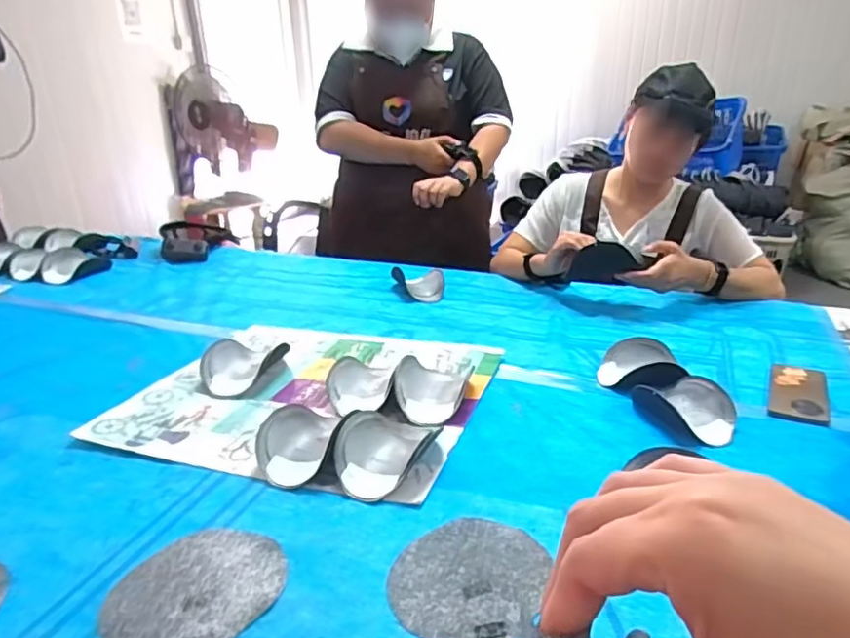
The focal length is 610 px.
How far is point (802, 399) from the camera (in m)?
0.860
